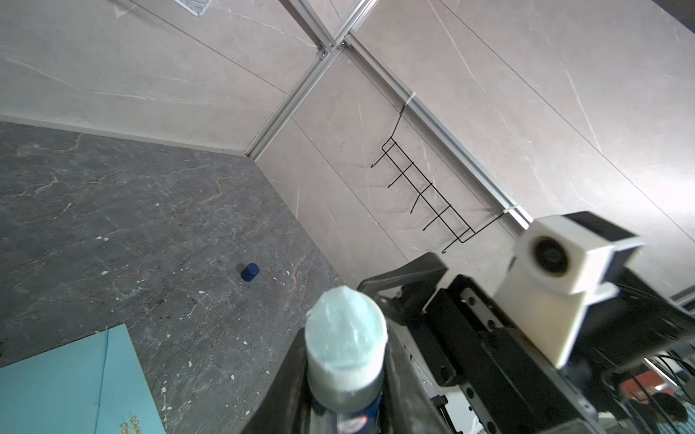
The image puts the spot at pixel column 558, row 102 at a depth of 22.6 in.
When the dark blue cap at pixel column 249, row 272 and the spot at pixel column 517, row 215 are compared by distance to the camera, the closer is the dark blue cap at pixel column 249, row 272.
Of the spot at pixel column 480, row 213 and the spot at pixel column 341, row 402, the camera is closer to the spot at pixel column 341, row 402.
